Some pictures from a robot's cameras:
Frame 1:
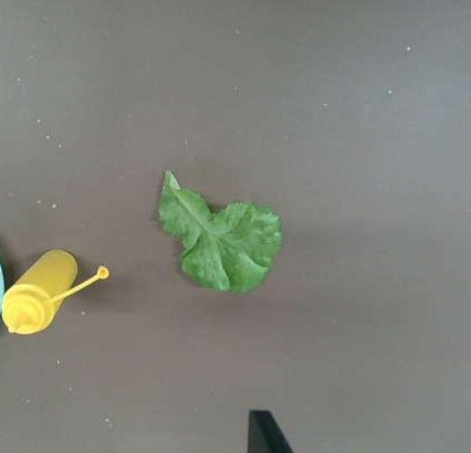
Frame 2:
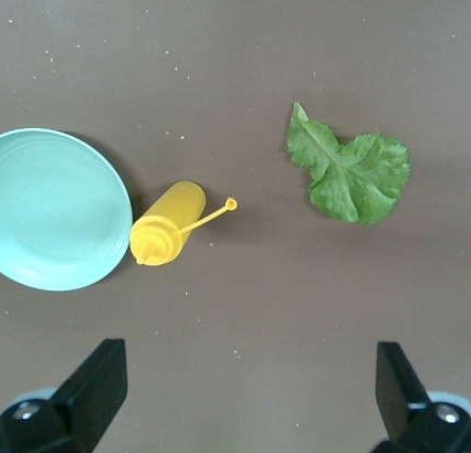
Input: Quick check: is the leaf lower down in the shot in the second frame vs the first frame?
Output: no
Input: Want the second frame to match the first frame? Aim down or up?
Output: up
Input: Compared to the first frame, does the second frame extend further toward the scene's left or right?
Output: left
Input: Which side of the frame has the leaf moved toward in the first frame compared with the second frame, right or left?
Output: left
